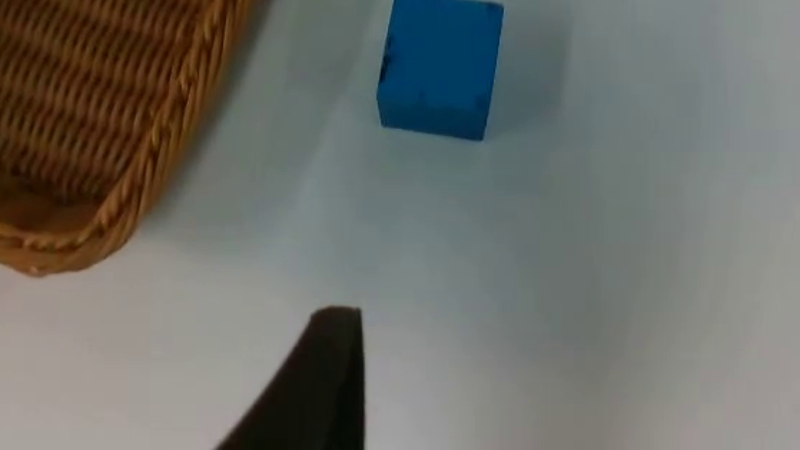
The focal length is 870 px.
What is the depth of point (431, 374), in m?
0.38
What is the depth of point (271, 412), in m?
0.09
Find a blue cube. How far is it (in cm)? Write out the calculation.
Position in the image: (438, 66)
Endpoints: (384, 56), (494, 73)
Size in the image = sqrt((494 - 384)^2 + (73 - 56)^2) = 111 px
Real size ≈ 4.8 cm
Distance from the camera = focal length * real size / size in the image = 870 * 4.8 / 111 = 37.6 cm
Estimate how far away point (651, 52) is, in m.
0.43
